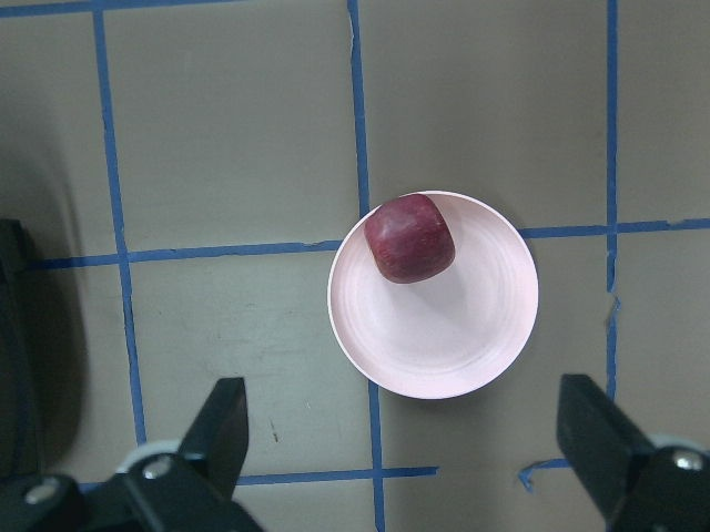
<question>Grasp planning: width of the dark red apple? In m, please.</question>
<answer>0.066</answer>
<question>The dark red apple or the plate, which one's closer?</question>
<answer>dark red apple</answer>
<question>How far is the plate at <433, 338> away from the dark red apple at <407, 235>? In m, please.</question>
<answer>0.134</answer>
